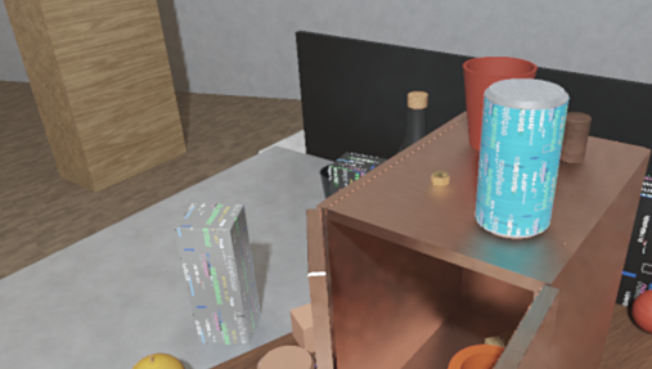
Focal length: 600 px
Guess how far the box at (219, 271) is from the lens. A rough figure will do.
Around 83 cm.
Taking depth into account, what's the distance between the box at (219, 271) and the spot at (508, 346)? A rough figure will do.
Looks like 52 cm.
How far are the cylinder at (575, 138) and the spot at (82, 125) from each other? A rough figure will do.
Estimated: 240 cm.
